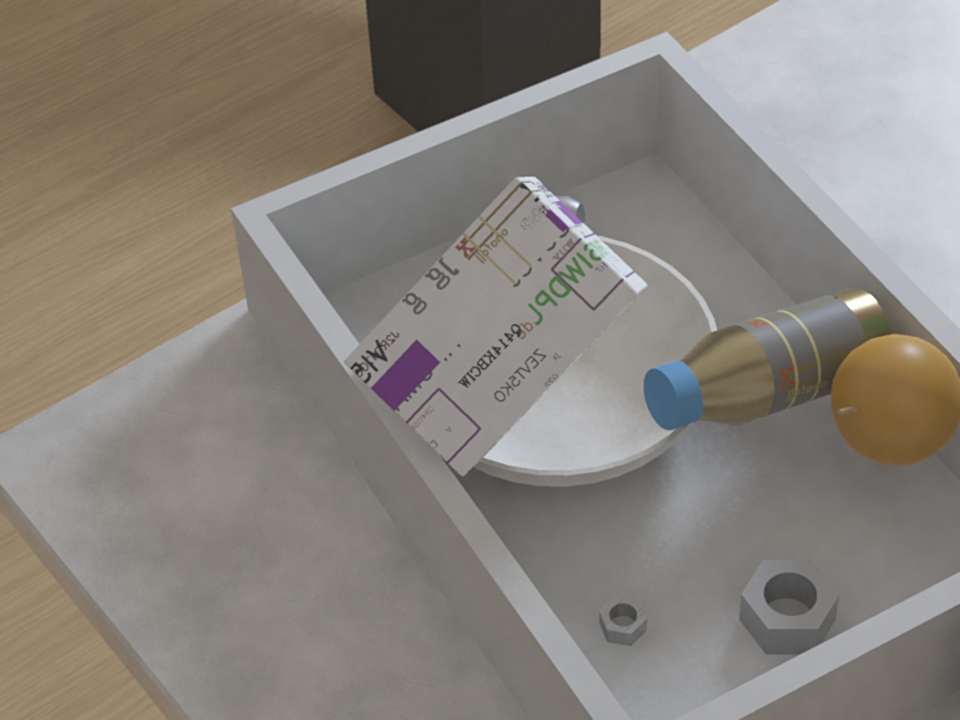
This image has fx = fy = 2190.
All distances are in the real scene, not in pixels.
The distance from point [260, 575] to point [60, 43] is 1651 millimetres.
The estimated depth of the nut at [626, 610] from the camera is 1014 millimetres.
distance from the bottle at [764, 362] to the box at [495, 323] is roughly 131 millimetres
